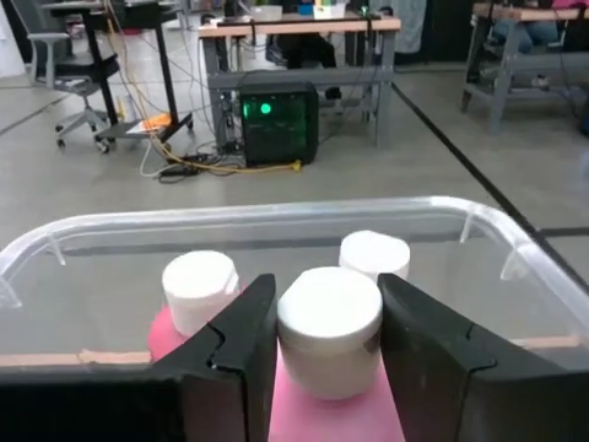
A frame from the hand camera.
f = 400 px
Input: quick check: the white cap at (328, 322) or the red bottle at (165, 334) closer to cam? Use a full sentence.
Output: In the depth comparison of the white cap at (328, 322) and the red bottle at (165, 334), the closer one is the white cap.
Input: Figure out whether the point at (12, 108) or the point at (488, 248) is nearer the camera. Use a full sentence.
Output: For the point at (488, 248) versus the point at (12, 108), closer to the camera is the point at (488, 248).
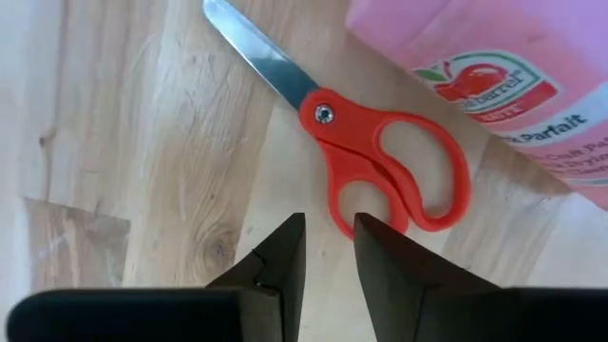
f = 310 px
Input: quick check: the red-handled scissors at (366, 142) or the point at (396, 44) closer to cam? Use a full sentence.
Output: In the depth comparison of the red-handled scissors at (366, 142) and the point at (396, 44), the closer one is the point at (396, 44).
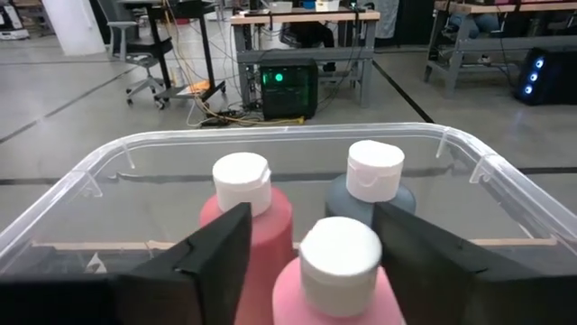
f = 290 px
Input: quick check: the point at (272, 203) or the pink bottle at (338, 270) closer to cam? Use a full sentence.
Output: In the depth comparison of the point at (272, 203) and the pink bottle at (338, 270), the closer one is the pink bottle at (338, 270).
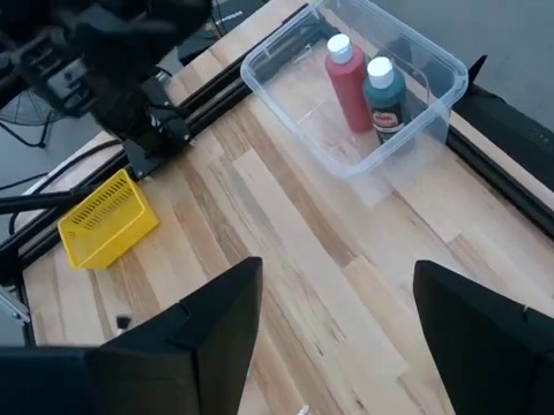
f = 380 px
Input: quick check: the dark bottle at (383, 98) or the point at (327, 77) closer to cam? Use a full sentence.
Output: In the depth comparison of the dark bottle at (383, 98) and the point at (327, 77), the closer one is the dark bottle at (383, 98).
